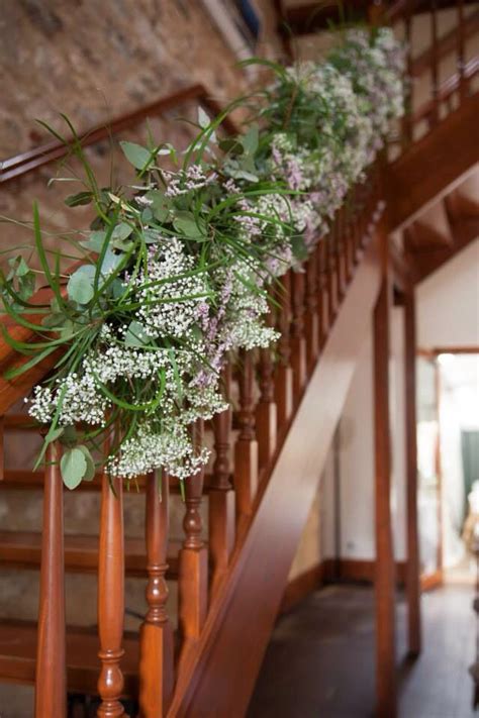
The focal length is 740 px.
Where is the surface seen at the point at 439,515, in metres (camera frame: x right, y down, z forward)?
(1.82, 1.43, 6.74)

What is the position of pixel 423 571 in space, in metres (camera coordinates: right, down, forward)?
(1.56, 1.80, 6.26)

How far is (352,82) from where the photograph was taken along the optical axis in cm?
267

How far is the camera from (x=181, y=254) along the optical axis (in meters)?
1.18

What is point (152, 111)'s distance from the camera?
339cm

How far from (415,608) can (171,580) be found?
3273 millimetres

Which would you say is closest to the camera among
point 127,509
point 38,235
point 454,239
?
point 38,235

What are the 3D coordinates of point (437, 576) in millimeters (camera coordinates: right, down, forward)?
(1735, 1908, 6492)

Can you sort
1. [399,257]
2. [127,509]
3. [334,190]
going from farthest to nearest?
1. [399,257]
2. [127,509]
3. [334,190]

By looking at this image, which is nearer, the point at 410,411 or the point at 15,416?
the point at 15,416

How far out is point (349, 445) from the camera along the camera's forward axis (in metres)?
6.67

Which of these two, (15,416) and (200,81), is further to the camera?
(200,81)

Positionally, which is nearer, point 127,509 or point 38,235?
point 38,235

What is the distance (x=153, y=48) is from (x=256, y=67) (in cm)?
171

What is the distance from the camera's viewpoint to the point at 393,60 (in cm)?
294

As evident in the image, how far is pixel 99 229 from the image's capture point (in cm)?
126

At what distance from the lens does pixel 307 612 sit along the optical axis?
218 inches

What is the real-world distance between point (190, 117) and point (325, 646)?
11.0 feet

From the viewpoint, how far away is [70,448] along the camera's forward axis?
112 cm

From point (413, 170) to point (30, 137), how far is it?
6.21 feet

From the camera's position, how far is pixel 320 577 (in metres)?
6.55

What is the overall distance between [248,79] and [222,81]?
513mm

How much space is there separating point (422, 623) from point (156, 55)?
165 inches
